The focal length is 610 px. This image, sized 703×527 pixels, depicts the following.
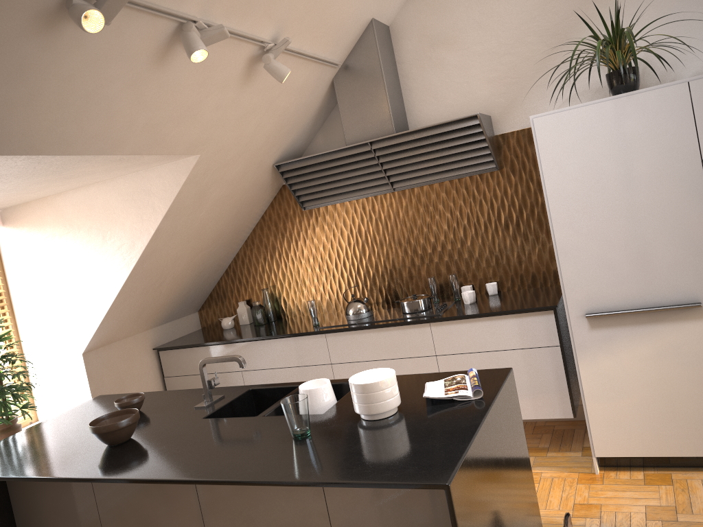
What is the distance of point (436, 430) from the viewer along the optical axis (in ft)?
6.70

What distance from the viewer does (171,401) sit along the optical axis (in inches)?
122

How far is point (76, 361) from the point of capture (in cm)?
426

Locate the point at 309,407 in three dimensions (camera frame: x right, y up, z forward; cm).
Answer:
(-18, -72, 258)

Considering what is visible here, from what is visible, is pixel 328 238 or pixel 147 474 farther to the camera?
pixel 328 238

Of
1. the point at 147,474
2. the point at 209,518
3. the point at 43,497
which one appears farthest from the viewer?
the point at 43,497

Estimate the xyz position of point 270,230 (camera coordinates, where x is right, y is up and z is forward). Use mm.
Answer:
(-656, 61, 4944)

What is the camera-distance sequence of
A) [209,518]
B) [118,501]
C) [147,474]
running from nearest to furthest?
[147,474] < [209,518] < [118,501]

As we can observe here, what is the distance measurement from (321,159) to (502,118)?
1.27 meters

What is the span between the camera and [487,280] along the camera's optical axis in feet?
14.0

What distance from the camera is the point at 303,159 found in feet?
14.4

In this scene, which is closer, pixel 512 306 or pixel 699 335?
pixel 699 335

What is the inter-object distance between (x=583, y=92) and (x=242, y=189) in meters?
2.37

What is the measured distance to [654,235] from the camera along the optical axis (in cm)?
308

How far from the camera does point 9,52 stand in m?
2.16

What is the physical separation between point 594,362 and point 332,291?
2.11 metres

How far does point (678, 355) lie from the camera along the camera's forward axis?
3.11 m

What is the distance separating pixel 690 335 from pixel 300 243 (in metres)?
2.80

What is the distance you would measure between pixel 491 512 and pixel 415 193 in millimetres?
2727

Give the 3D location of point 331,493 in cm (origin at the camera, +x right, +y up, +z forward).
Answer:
(-7, -93, 222)

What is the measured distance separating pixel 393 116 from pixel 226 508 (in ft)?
8.68

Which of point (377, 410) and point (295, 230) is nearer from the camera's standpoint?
point (377, 410)

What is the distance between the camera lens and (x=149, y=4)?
2.46 m
